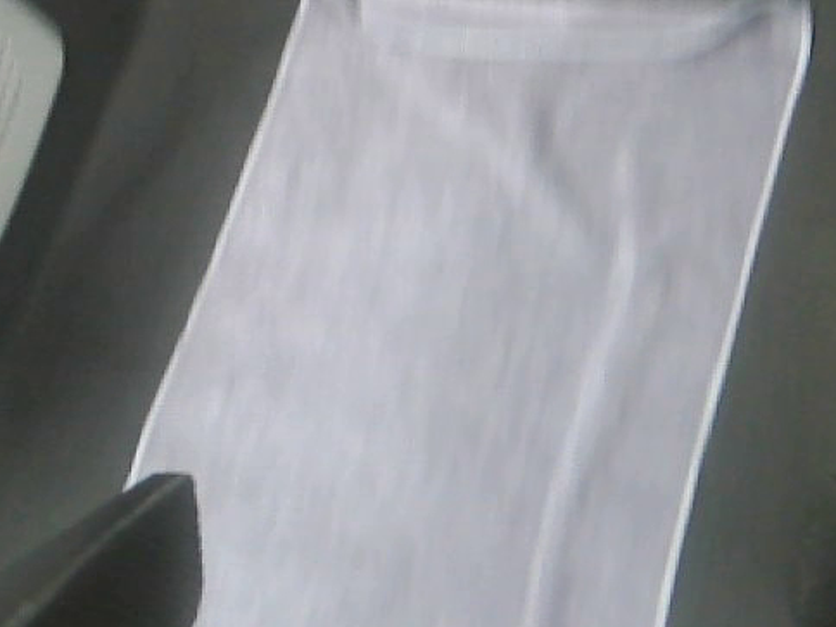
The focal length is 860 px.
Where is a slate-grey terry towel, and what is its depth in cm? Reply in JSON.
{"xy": [437, 398], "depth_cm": 49.2}
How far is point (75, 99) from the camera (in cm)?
59.1
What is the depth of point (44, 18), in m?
0.608
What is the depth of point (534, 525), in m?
0.465
